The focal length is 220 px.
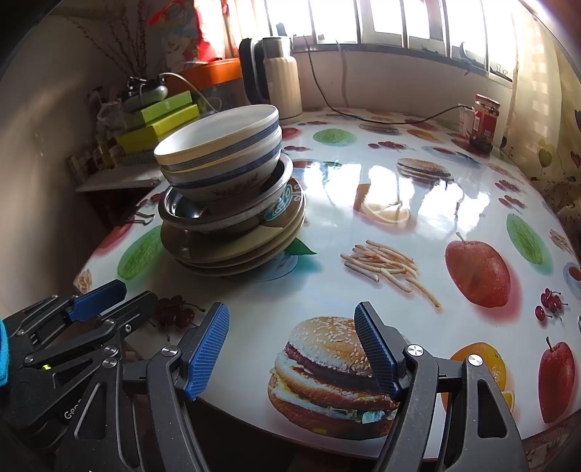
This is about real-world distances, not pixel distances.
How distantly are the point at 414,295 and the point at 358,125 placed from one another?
428mm

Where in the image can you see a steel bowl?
(218, 214)

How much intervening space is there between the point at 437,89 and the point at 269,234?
0.696 metres

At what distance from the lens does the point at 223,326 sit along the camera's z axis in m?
0.109

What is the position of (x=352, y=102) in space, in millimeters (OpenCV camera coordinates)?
(195, -453, 575)

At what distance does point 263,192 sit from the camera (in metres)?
0.178

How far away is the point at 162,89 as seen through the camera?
40.4 centimetres

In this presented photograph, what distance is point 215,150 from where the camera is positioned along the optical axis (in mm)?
129

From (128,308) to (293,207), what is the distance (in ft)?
0.499

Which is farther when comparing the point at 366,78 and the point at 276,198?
the point at 366,78

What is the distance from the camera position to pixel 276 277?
0.598 feet

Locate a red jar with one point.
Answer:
[485, 122]

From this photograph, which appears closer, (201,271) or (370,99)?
(201,271)

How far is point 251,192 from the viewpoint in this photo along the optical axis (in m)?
0.173

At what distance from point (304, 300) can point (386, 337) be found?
0.289 feet

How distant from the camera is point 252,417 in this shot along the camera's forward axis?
0.355ft

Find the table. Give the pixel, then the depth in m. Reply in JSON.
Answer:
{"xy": [363, 225], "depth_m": 0.212}

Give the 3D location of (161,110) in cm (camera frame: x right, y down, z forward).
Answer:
(-32.1, -33.8, 41.0)

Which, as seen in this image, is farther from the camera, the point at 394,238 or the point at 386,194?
the point at 386,194

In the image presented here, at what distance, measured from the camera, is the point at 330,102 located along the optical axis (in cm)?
59.9
